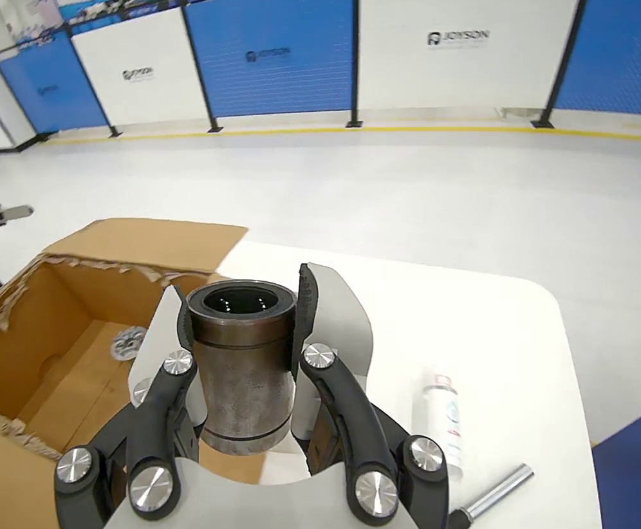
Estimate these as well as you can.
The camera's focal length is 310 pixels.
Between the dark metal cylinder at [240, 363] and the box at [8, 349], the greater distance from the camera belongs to the box.
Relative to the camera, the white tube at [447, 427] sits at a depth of 34.1cm.
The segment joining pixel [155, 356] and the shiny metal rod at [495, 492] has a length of 39.3cm.
